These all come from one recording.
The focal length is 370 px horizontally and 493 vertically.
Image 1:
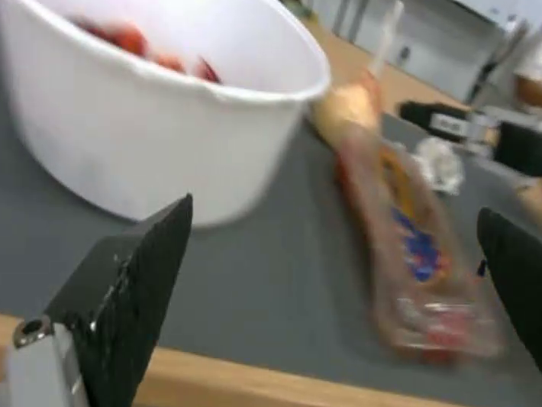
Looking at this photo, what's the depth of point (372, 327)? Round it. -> Roughly 27cm.
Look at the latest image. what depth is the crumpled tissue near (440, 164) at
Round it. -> Roughly 45cm.
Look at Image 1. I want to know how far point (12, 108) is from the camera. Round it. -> Roughly 28cm.
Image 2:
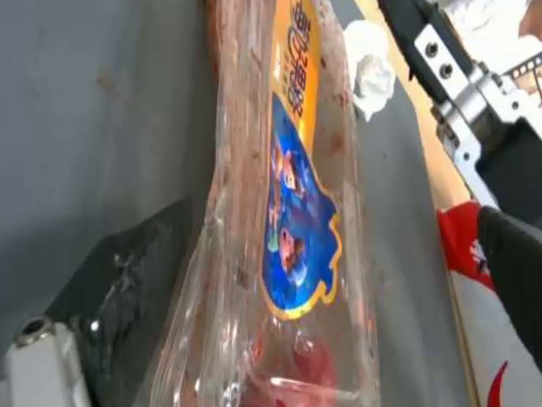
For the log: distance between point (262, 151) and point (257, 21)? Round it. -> Roughly 4cm.
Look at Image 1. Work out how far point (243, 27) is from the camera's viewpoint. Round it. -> Roughly 36cm.
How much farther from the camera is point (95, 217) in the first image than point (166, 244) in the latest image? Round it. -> 14cm.
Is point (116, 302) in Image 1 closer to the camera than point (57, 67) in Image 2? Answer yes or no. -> Yes.
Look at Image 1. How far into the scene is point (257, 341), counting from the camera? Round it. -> Roughly 23cm.
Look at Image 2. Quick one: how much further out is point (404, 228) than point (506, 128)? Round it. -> Roughly 17cm.
